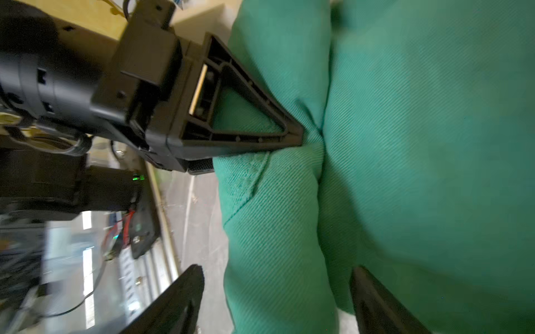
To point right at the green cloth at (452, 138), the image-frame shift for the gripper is up.
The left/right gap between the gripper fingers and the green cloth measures 9.1 cm right.
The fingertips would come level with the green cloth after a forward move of 2.9 cm.
